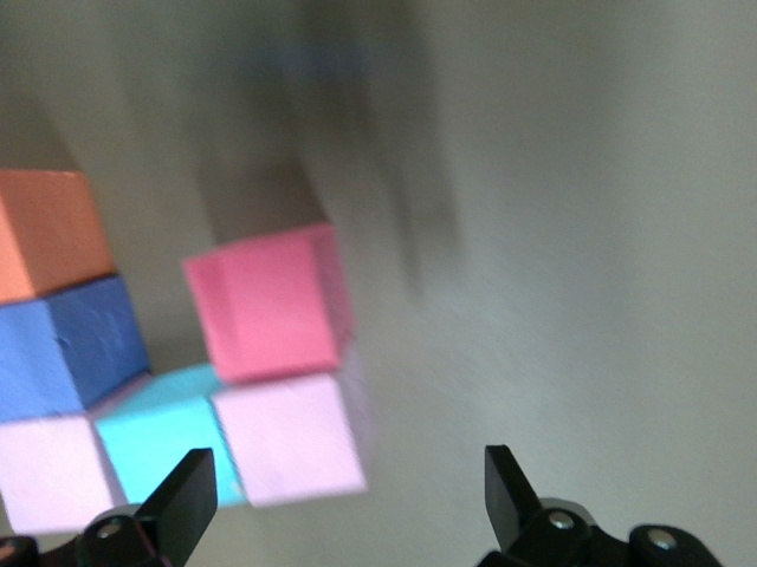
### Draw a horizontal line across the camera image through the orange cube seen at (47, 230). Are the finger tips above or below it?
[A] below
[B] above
[A] below

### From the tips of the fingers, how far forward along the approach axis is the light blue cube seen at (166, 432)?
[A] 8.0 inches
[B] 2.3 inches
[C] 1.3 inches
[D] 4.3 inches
[B] 2.3 inches

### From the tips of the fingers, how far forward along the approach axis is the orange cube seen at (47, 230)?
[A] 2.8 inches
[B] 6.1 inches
[A] 2.8 inches

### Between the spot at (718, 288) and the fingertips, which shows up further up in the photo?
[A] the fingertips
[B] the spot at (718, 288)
[B] the spot at (718, 288)

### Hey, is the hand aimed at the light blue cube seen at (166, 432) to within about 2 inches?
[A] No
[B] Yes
[A] No

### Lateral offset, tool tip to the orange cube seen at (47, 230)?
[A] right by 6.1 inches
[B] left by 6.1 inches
[B] left by 6.1 inches

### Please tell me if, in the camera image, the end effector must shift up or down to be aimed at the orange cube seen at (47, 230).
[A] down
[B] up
[B] up

